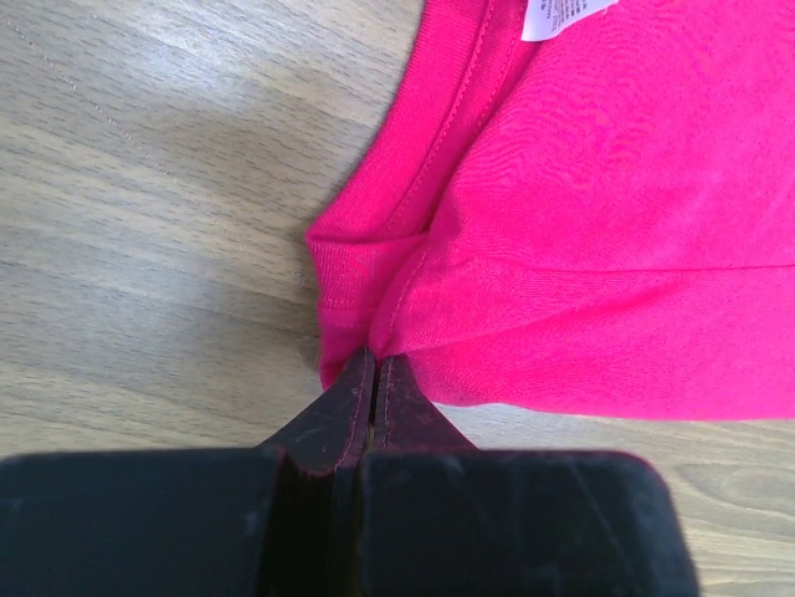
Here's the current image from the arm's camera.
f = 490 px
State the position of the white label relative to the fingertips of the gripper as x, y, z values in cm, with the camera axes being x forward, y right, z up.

(-1.5, 4.7, 9.7)

